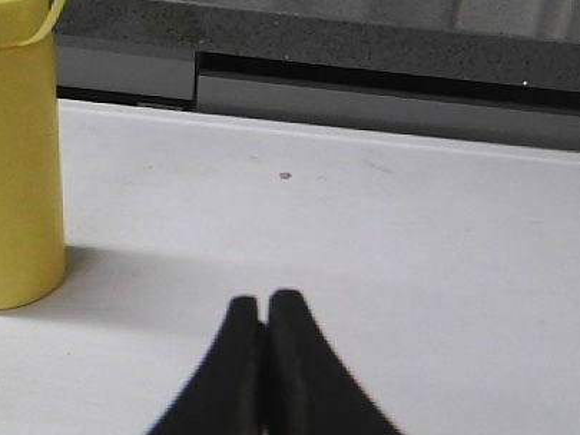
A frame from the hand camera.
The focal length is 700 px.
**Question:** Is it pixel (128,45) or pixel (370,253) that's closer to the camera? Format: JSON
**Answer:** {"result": "pixel (370,253)"}

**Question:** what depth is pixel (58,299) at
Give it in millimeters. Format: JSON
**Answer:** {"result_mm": 379}

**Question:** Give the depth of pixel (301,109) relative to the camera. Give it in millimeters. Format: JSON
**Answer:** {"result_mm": 595}

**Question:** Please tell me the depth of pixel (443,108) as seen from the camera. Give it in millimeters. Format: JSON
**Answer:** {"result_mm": 589}

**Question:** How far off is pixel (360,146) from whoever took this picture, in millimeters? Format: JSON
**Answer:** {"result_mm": 567}

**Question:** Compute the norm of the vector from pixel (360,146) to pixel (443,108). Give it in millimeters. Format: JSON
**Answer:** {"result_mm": 83}

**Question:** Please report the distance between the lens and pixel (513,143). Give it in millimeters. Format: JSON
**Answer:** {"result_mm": 605}

